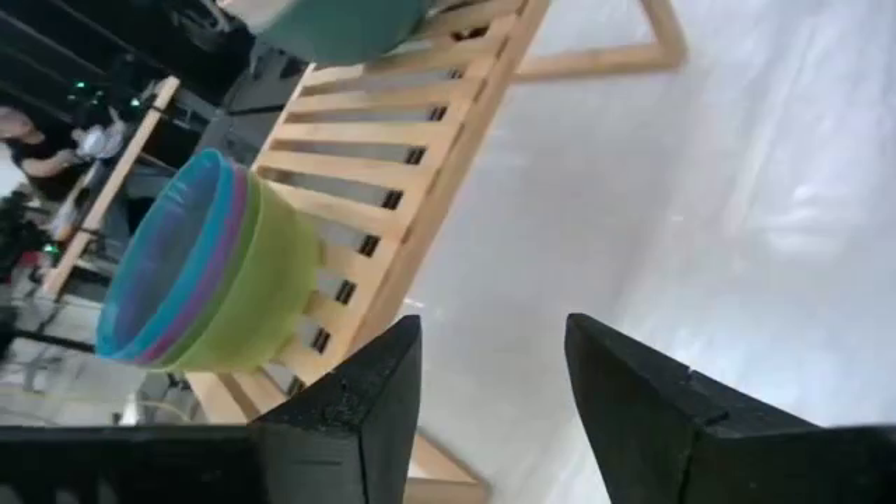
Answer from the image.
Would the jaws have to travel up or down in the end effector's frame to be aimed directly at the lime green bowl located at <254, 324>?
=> down
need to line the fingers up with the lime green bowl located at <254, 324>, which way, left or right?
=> left
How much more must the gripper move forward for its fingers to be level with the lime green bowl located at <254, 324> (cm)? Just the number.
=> 10.6
